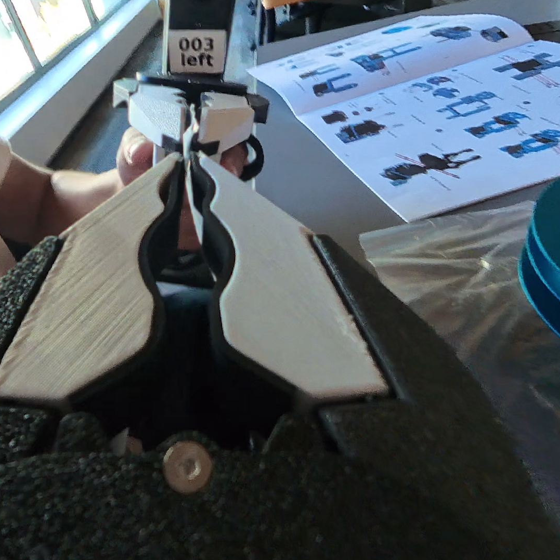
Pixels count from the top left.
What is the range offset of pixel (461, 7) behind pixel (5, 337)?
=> 57.5 cm.
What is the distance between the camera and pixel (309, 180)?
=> 37.7 cm.
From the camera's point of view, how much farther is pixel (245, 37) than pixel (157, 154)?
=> 307.1 cm.
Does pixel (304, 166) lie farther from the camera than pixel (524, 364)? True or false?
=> True.
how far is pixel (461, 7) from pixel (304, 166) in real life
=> 47.2 cm.
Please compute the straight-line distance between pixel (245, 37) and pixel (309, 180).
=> 349.0 cm.
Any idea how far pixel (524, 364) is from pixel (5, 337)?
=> 24.1 cm.
